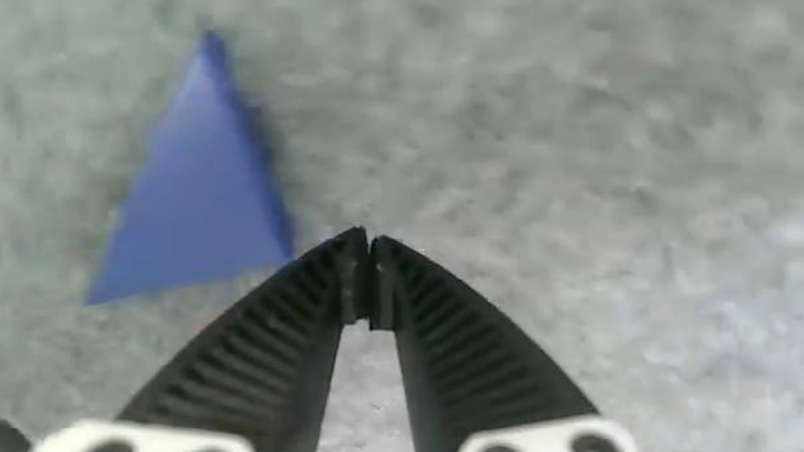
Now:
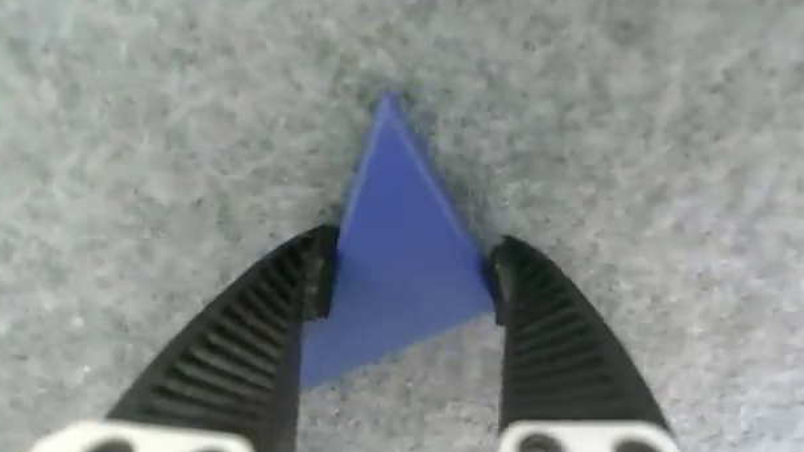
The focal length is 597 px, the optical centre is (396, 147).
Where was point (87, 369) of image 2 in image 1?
out of view
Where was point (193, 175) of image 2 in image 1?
out of view
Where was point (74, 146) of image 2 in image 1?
out of view
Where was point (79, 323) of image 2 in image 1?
out of view
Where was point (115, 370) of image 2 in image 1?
out of view
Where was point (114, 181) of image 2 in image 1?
out of view
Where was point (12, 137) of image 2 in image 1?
out of view
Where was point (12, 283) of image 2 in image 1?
out of view
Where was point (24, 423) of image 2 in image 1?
out of view
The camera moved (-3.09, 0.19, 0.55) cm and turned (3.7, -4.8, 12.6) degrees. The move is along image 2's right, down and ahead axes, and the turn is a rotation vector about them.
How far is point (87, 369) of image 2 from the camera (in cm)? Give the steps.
In image 1: out of view, so can't triangulate
Depth ≈ 13.0 cm
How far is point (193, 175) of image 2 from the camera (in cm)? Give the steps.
In image 1: out of view, so can't triangulate
Depth ≈ 11.5 cm
